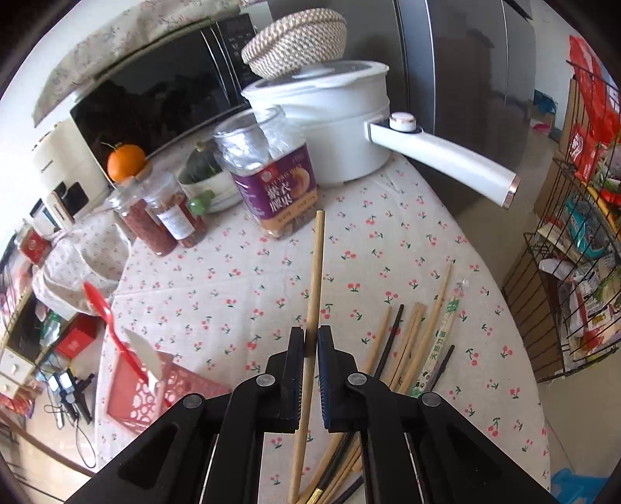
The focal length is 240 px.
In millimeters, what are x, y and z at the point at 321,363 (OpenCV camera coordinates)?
(4, 36, 90)

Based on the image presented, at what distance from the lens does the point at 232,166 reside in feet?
0.797

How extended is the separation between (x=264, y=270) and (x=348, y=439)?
0.219m

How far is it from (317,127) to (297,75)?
0.371 ft

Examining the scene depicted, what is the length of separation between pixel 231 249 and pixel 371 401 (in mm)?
310

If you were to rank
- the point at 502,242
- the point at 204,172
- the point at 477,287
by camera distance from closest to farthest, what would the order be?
the point at 477,287 → the point at 204,172 → the point at 502,242

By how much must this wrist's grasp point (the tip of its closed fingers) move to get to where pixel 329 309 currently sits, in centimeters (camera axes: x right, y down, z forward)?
(1.7, 0.3, 12.2)

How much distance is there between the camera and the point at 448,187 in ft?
1.734

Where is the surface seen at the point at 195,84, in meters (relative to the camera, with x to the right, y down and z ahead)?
(-0.250, -0.403, 0.346)

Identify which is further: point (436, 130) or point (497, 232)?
point (497, 232)

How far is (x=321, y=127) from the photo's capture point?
0.269 m

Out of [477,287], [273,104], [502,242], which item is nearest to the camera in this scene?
[477,287]

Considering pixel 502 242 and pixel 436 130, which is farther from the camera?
pixel 502 242

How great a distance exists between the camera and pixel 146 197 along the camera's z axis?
0.905 ft

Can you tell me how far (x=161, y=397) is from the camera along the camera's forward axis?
12.4 cm

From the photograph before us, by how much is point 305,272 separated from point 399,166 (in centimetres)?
25.7

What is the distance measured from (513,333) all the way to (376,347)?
15.4 cm

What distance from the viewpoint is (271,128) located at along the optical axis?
0.217 m

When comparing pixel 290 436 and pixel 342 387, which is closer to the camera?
pixel 342 387

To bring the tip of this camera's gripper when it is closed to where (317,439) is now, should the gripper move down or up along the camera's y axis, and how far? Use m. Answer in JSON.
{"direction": "down", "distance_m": 0.112}

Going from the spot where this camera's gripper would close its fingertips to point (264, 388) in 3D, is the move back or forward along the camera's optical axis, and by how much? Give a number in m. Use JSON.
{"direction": "back", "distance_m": 0.058}

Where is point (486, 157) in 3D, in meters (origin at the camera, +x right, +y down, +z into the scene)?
(0.525, -0.348, 0.514)

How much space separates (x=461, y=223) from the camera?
63.8 cm

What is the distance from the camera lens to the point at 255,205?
0.889 feet

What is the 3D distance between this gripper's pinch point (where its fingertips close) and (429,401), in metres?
0.076

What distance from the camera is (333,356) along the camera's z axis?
0.304ft

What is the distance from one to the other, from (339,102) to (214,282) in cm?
28.7
